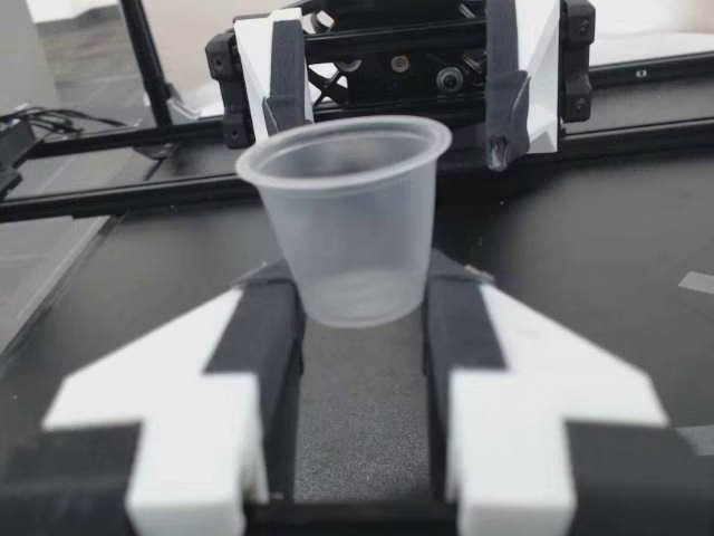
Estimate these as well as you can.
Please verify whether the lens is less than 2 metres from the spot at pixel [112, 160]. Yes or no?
Yes.
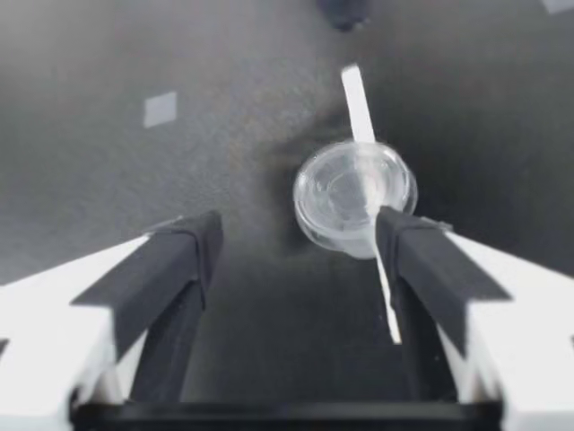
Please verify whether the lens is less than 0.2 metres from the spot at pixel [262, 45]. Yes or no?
No.
